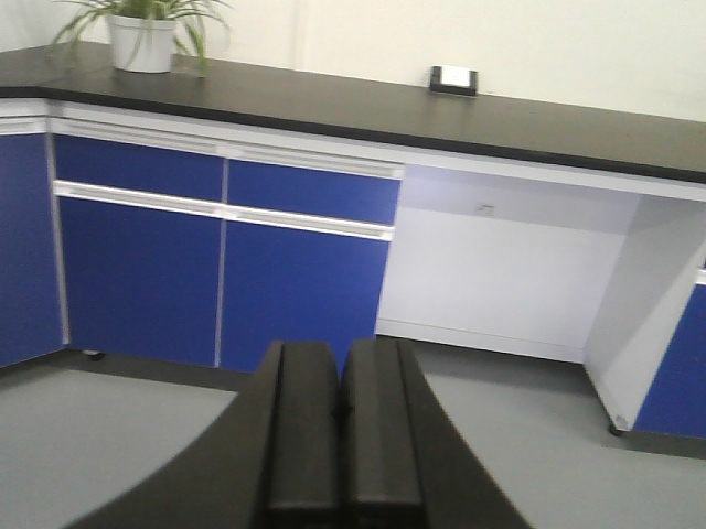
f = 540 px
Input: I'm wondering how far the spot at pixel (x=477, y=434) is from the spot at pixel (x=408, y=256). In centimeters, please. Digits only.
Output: 53.2
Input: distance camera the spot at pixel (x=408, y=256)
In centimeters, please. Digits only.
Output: 165.8
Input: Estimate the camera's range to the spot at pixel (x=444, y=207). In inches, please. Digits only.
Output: 62.5
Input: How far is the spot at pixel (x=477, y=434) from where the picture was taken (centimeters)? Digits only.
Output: 144.9
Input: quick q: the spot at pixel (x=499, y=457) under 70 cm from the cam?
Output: no
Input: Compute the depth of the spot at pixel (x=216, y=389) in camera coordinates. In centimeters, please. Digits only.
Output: 147.2
